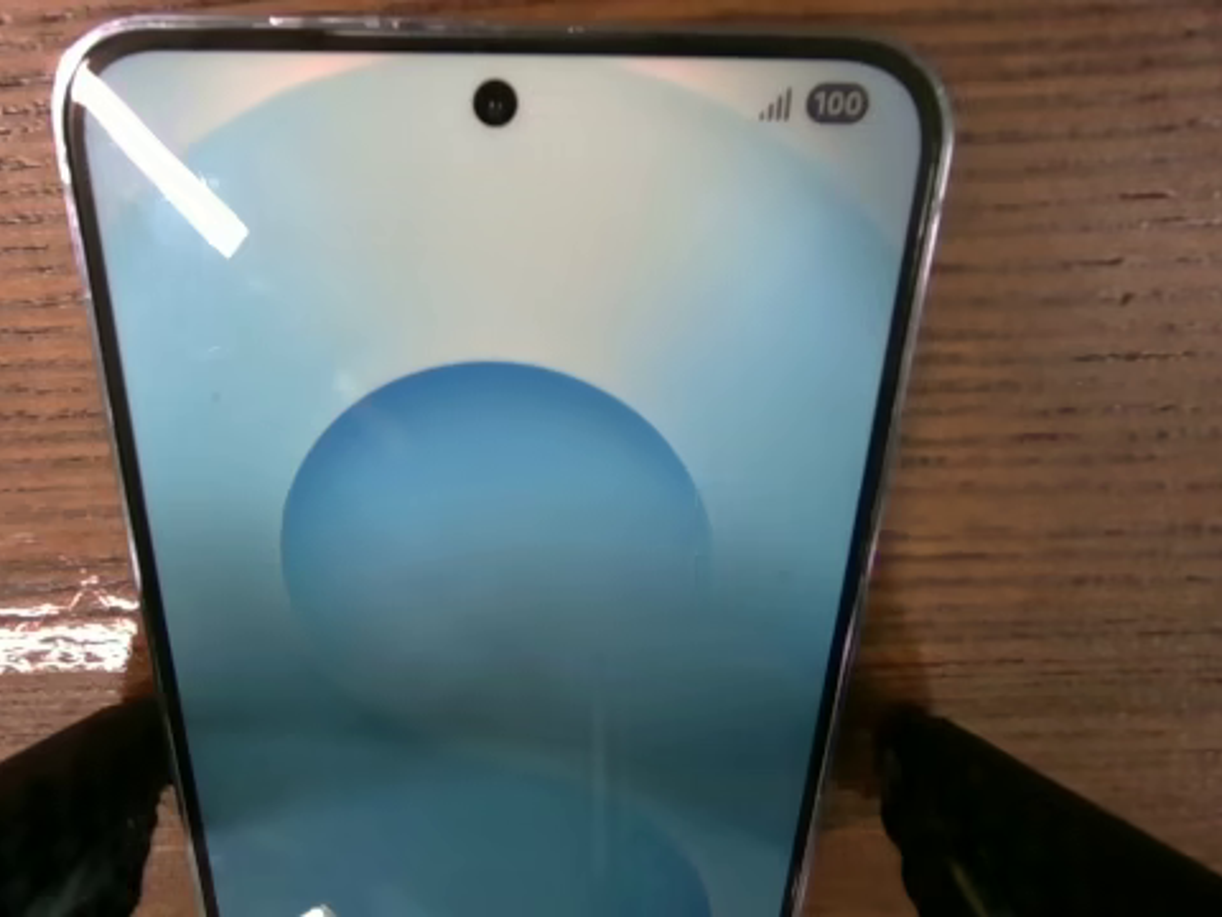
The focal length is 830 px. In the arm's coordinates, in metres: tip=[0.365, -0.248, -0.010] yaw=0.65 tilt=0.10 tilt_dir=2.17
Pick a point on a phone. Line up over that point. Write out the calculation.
Phone: at (502, 266)
Where the gripper would land: (528, 753)
Offset right in the picture ≈ -0.002 m
Offset up in the picture ≈ 0.055 m
Picture right, in the arm's axes = (cos(yaw), sin(yaw)) = (cos(0.65), sin(0.65)) = (0.796, 0.605)
Picture up, in the arm's axes = (-sin(yaw), cos(yaw)) = (-0.605, 0.796)
Move = offset right * picture right + offset up * picture up = -0.002 * (0.796, 0.605) + 0.055 * (-0.605, 0.796) = (-0.035, 0.043) m
Goal = tip + move = (0.365, -0.248) + (-0.035, 0.043) = (0.330, -0.205) m
Distance to move = sqrt((-0.035)^2 + 0.043^2) = 0.055 m
Already lined up (within 0.02 m)? 0.055 >= 0.02, so no
